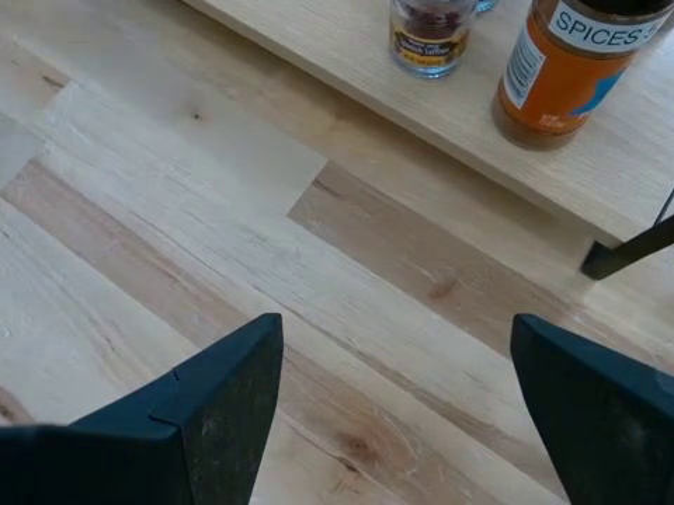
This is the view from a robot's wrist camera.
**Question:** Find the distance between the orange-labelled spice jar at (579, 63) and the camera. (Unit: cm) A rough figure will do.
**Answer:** roughly 16 centimetres

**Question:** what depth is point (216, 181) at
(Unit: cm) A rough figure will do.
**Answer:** roughly 28 centimetres

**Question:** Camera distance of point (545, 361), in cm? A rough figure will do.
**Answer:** roughly 9 centimetres

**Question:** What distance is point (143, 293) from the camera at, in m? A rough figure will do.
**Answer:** roughly 0.26 metres

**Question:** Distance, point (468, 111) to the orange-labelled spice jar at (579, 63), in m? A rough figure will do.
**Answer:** roughly 0.07 metres

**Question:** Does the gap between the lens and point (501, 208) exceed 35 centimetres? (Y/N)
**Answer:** N

